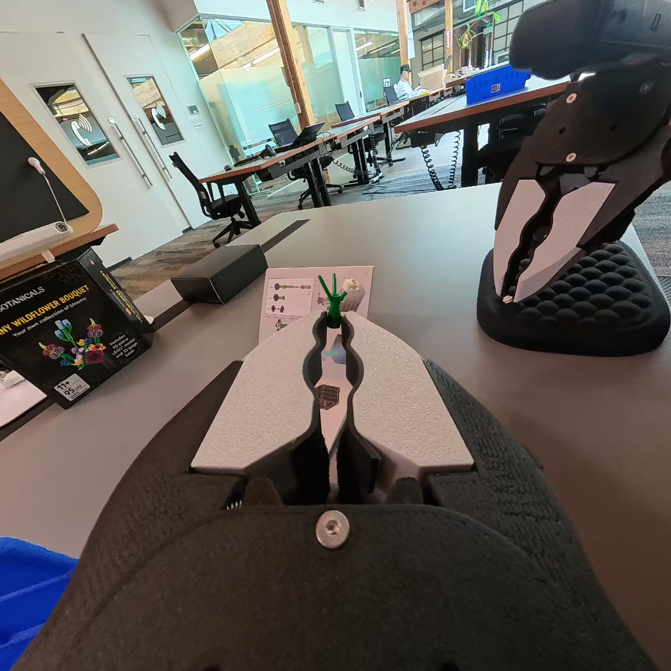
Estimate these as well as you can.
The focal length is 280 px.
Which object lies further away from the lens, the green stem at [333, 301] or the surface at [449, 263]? surface at [449, 263]
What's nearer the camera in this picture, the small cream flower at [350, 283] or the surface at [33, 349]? small cream flower at [350, 283]
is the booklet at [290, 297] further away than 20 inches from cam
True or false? False
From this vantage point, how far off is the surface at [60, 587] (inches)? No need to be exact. 4
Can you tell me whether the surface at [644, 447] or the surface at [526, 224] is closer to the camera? surface at [644, 447]
